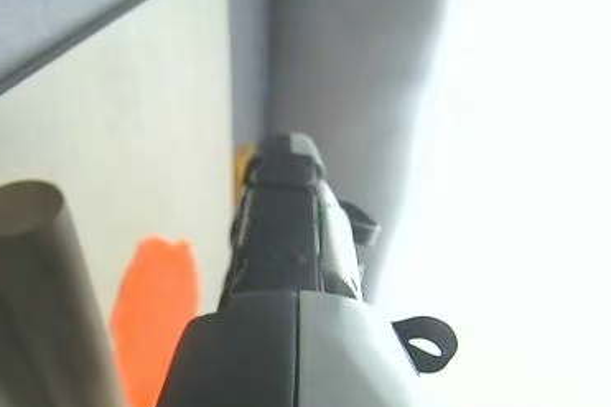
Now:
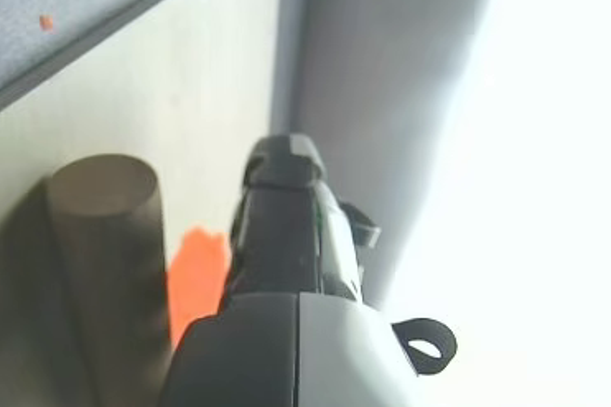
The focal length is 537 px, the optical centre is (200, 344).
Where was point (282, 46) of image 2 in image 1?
[244, 60]
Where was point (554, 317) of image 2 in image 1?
[544, 309]
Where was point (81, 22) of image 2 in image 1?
[1, 65]
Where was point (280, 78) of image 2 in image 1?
[246, 90]
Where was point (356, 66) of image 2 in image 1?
[324, 73]
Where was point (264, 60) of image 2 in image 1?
[218, 76]
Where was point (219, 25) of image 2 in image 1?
[157, 51]
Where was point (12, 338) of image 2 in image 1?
out of view
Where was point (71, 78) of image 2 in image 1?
out of view
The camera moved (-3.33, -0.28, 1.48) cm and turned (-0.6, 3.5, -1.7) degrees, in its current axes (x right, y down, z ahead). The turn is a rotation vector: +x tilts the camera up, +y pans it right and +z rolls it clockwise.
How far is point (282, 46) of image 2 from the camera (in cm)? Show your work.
Same point in image 1: (244, 60)
Lens distortion: small
Corrected for the turn = (244, 60) rotated by (0.6, -3.5, 1.7) degrees = (220, 55)
Parallax in x = 220 - 282 = -62 px
Pixels from centre = 220 - 200 = 20 px
Depth = (focal length * move right - pixels from centre * move ahead) / parallax = (537 * (-3.33) - 20 * 1.48) / (-62) = (-1788.21 - 29.6) / (-62) = -1817.81 / (-62) = 29.3 cm
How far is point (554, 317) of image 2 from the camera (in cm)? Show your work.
Same point in image 1: (544, 309)
Lens distortion: too large to triangulate
Depth ~ 42.1 cm
